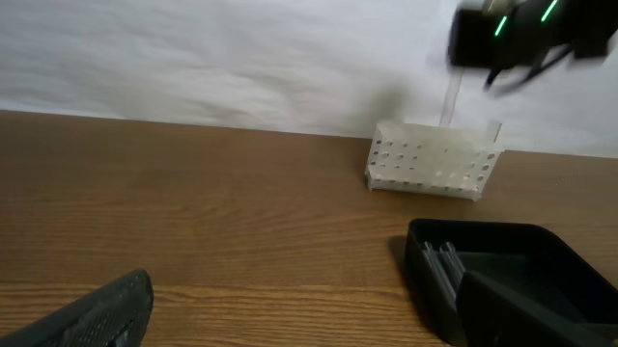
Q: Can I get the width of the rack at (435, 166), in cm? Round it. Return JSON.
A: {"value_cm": 11}
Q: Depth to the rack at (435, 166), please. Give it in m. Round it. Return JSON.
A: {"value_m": 0.48}
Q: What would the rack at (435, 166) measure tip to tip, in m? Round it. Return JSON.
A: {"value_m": 0.20}
